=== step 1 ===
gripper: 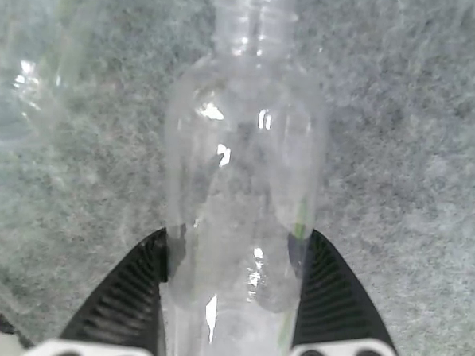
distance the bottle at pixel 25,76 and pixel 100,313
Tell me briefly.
roughly 82mm
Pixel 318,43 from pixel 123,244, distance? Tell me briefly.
My estimate is 104mm.
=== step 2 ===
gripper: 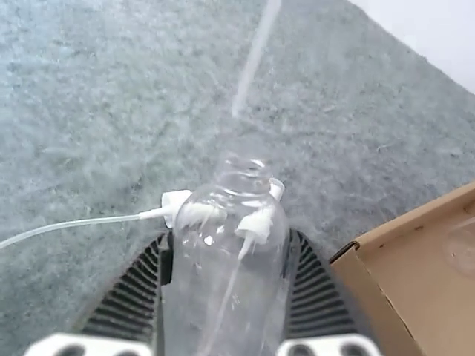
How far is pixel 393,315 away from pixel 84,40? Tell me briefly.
They're about 328mm apart.
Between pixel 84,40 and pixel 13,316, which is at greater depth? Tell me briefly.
I think pixel 84,40.
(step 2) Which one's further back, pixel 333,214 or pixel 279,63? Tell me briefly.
pixel 279,63
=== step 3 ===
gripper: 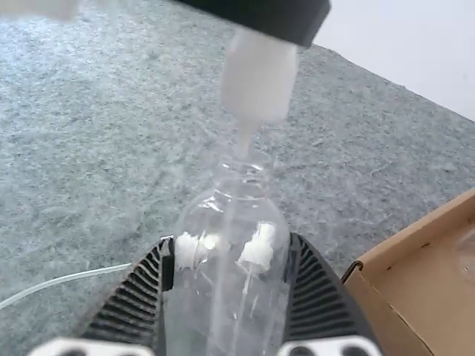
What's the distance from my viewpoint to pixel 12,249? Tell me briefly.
221mm or so.
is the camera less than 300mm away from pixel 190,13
No
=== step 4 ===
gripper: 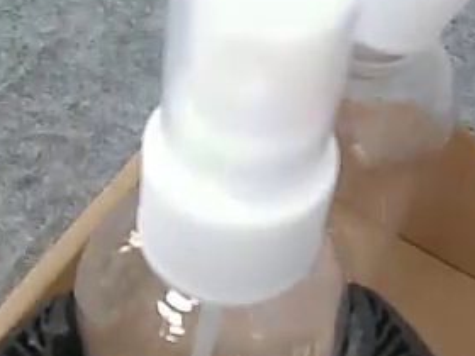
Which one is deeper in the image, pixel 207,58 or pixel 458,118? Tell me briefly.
Pixel 458,118, by depth.
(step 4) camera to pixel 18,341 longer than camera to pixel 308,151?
Yes
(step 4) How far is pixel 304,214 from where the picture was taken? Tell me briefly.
It's about 79mm away.
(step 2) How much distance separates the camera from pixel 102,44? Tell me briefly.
Its depth is about 311mm.
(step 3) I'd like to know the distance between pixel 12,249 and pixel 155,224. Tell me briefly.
I'd say 92mm.
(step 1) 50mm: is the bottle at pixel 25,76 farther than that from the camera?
Yes
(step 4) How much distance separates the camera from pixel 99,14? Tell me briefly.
266mm.
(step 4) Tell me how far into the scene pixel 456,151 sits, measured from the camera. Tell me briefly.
Pixel 456,151 sits about 192mm away.
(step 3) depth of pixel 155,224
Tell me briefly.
About 245mm.
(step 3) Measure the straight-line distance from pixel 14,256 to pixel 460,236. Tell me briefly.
I'd say 323mm.
